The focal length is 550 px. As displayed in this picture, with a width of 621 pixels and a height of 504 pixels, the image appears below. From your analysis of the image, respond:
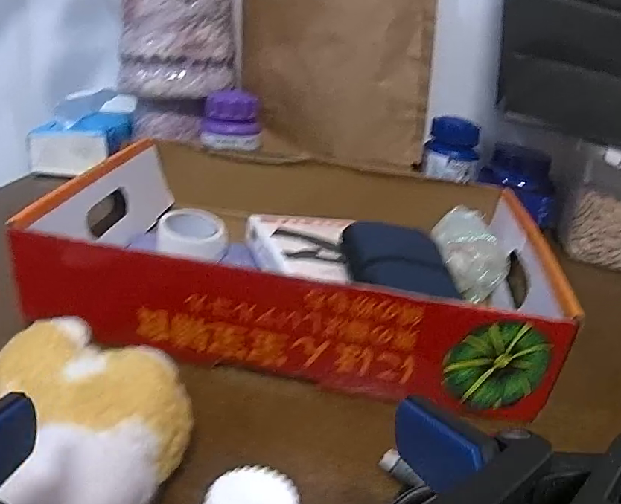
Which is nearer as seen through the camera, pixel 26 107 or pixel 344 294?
pixel 344 294

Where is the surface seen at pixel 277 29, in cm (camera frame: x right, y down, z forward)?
(-3.0, -24.0, 56.3)

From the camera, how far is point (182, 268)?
28.1cm

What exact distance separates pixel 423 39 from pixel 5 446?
541 mm

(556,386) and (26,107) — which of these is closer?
(556,386)

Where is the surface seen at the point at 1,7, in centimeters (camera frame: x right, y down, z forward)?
(-46.0, -38.9, 69.8)

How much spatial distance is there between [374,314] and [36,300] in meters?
0.202

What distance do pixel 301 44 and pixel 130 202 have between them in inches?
10.09

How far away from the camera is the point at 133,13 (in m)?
0.529

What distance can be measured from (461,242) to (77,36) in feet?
1.988

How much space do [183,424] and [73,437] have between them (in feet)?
0.157

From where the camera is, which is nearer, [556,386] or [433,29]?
[556,386]

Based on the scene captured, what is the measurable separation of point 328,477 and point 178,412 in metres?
0.083

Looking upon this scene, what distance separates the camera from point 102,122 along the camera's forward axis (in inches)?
23.54

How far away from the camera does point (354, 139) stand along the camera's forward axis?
566 mm

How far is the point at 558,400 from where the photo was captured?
1.046 feet

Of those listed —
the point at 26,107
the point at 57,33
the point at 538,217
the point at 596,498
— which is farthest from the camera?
the point at 26,107

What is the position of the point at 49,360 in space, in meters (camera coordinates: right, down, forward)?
(-0.106, 0.045, 0.206)

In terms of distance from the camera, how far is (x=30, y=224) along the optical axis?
0.307 meters

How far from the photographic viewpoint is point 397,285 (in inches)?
12.53

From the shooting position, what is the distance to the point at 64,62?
713 millimetres

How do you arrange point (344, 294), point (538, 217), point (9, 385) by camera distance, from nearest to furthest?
1. point (9, 385)
2. point (344, 294)
3. point (538, 217)

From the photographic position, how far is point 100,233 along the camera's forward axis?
390 millimetres
